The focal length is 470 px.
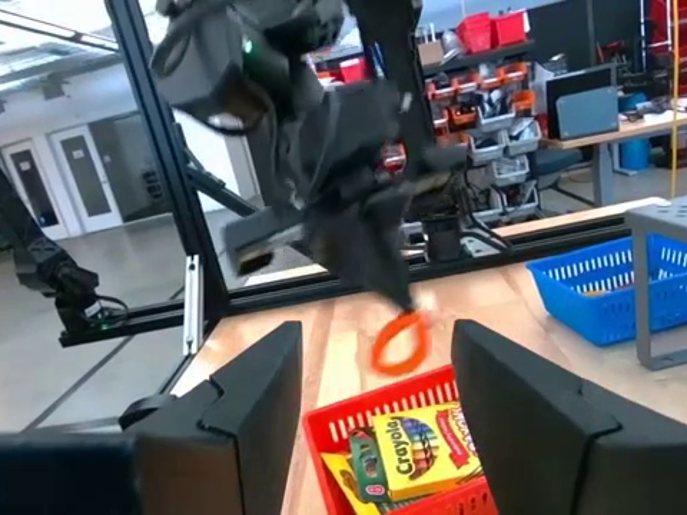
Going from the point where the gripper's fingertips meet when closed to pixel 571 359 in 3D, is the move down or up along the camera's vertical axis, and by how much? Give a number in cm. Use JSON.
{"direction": "down", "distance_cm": 7.4}

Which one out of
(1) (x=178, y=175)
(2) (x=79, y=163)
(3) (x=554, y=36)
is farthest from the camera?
(2) (x=79, y=163)

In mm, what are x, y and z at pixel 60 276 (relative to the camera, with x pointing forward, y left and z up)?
(711, 444, -30)

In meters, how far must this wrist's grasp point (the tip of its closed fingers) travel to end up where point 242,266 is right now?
0.212

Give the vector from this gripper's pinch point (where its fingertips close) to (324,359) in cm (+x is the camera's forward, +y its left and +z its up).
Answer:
(41.4, 3.0, -9.7)

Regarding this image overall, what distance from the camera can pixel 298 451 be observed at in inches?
15.17

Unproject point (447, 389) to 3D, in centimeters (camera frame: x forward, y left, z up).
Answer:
(35.6, -7.9, -10.1)

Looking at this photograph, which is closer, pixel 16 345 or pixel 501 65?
pixel 501 65

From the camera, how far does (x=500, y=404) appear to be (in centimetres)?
8.2

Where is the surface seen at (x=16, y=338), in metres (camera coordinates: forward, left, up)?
(3.434, 2.492, -0.616)

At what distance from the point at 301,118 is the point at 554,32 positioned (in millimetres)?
4452

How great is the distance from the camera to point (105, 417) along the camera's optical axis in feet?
6.855

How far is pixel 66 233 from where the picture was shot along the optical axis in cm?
465.0

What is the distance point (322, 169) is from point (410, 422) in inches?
7.03

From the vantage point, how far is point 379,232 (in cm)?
31.5

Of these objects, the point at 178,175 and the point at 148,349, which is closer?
the point at 178,175

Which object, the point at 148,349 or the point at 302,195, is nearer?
the point at 302,195

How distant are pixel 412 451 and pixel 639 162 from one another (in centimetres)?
419.1

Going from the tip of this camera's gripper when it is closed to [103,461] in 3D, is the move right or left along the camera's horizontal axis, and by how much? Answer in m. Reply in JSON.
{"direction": "left", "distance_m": 0.026}

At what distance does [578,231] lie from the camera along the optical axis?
27.34 inches

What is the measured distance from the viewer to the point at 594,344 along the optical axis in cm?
43.4

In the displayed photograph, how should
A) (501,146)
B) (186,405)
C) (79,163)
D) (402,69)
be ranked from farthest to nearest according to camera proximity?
(79,163) → (501,146) → (402,69) → (186,405)

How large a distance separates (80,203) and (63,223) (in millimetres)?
276

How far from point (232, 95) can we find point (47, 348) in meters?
3.506

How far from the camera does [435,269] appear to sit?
2.213 ft

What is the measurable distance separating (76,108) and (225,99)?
499.0cm

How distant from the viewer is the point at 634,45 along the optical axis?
406.6 centimetres
